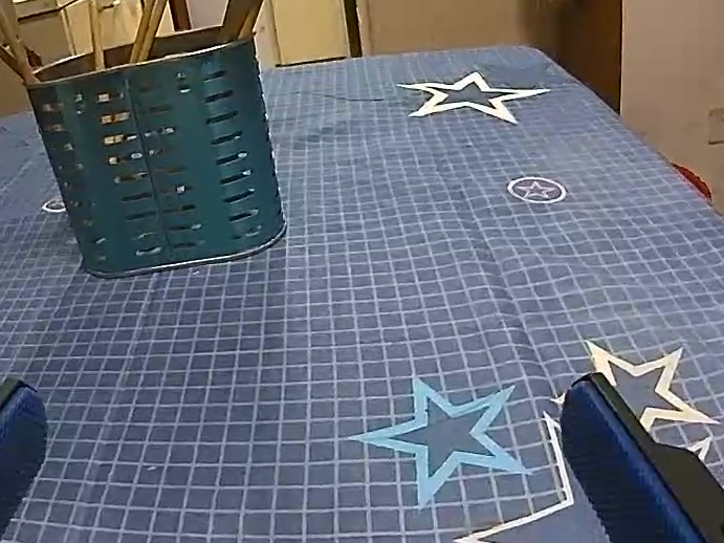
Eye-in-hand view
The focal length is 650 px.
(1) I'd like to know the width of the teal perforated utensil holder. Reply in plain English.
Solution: The real-world width of the teal perforated utensil holder is close to 142 millimetres.
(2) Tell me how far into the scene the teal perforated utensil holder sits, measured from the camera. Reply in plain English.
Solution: The camera sees the teal perforated utensil holder at a depth of 393 millimetres.
